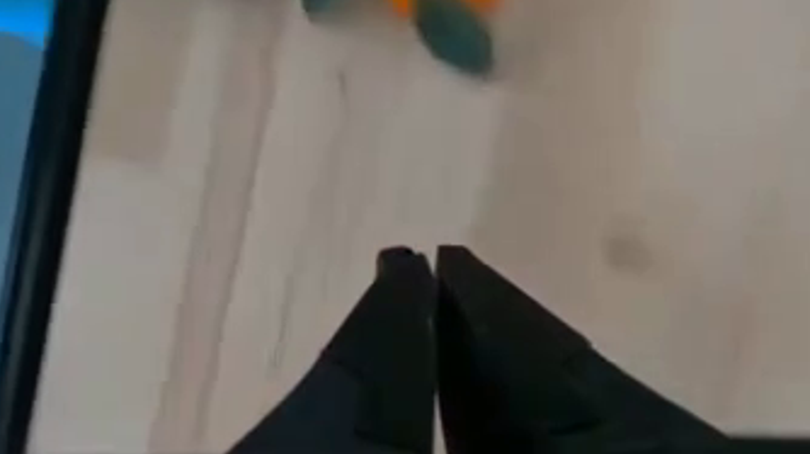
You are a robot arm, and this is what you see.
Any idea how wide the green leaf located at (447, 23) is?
2.2 centimeters
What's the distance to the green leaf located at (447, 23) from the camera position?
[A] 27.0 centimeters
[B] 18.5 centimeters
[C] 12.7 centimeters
[A] 27.0 centimeters
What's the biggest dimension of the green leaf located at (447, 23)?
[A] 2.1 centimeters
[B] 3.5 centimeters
[B] 3.5 centimeters
